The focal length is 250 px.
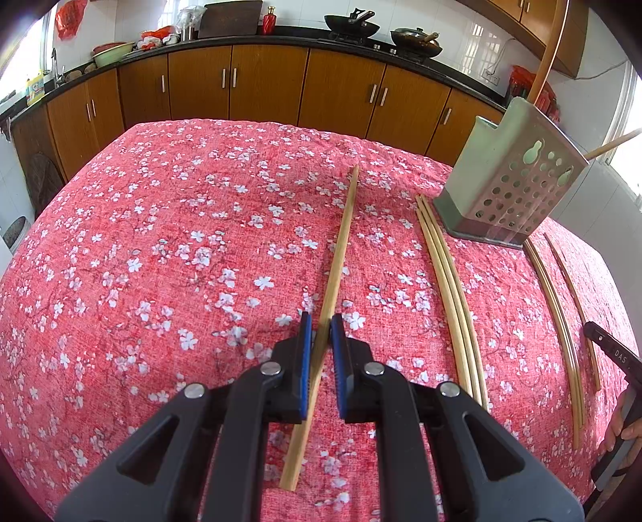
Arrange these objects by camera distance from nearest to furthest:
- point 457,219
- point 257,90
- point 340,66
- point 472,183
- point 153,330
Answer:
point 153,330, point 472,183, point 457,219, point 340,66, point 257,90

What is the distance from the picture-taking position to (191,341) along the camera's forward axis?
0.367 feet

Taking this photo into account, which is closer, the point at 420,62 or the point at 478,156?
the point at 478,156

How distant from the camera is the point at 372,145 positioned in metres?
0.298

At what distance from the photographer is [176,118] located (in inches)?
42.31

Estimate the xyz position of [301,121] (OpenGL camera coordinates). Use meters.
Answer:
(-0.099, 0.754, -1.165)

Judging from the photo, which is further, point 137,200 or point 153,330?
point 137,200

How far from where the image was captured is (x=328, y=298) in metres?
0.138

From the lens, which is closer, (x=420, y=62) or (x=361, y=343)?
(x=361, y=343)

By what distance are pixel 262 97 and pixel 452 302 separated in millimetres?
1310

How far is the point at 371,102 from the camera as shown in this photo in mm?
1068

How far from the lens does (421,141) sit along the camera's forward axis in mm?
1221

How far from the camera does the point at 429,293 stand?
160 millimetres

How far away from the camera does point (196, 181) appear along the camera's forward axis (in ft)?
0.631

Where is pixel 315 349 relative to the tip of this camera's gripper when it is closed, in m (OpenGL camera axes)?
(-0.002, -0.008, 0.015)

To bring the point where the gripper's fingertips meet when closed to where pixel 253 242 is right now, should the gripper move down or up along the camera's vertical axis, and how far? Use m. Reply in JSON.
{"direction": "up", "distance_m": 0.048}

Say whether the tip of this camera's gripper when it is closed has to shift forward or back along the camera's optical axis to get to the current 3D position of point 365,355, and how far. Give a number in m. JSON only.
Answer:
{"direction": "back", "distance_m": 0.046}

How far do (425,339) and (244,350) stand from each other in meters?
0.106

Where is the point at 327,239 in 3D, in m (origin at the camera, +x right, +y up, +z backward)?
(0.005, 0.016, -0.175)

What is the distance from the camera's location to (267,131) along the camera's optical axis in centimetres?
27.5

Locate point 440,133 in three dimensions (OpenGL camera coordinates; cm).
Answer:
(69.8, 74.2, -116.2)

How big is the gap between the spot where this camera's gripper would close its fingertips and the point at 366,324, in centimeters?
2.8

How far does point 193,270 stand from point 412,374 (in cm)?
14.3

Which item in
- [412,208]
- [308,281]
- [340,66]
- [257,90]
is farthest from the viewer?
[257,90]

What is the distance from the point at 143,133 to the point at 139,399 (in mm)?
340

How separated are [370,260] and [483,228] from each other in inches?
5.24

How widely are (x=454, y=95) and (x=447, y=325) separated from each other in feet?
4.618
